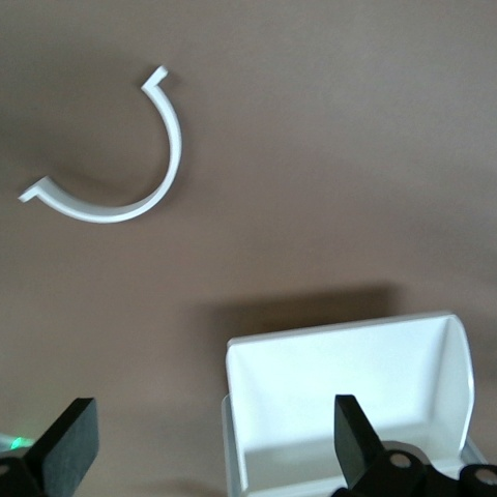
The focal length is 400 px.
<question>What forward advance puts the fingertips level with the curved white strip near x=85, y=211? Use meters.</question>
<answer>about 0.266 meters</answer>
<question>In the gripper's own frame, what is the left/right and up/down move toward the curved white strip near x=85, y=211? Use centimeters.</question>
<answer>left by 15.7 centimeters, up by 8.3 centimeters</answer>
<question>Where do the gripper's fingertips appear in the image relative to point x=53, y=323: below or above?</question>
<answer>below</answer>
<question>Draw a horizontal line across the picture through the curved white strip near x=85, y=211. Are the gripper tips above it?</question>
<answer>no</answer>
